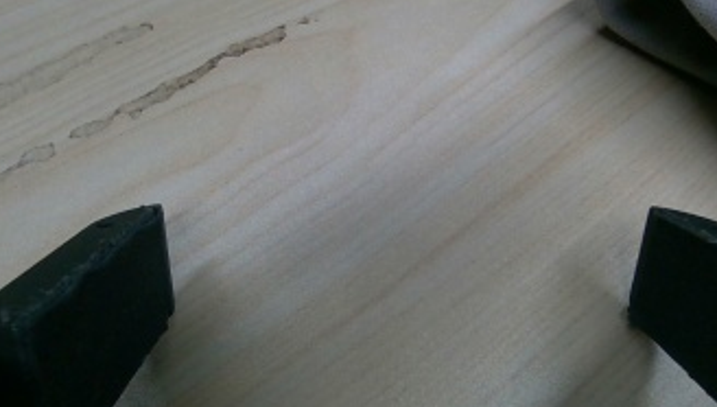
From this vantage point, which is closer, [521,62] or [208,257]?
[208,257]

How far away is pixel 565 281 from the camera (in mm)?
105

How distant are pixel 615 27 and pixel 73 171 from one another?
0.475ft

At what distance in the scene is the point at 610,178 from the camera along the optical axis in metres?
0.115

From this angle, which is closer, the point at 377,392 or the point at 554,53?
the point at 377,392

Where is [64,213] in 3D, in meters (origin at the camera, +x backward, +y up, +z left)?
(-0.110, -0.002, 0.069)

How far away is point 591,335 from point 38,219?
0.413 feet

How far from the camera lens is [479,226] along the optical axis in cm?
10.9

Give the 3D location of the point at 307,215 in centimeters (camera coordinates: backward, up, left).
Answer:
(-11.0, -0.3, 1.2)

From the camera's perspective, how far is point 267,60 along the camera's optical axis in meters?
0.129

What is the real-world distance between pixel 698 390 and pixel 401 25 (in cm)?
11.2

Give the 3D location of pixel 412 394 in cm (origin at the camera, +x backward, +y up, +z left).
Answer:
(-9.5, -3.8, -1.1)

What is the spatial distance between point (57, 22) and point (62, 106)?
3.1 centimetres

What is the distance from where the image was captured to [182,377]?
9.6 centimetres

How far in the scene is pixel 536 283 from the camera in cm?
10.4

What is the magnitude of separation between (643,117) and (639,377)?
0.215 ft

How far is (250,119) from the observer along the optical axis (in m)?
0.121

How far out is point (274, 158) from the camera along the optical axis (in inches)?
4.59

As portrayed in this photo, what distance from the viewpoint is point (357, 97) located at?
0.124 meters

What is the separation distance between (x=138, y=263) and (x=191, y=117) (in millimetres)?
56

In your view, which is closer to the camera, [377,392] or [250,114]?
[377,392]
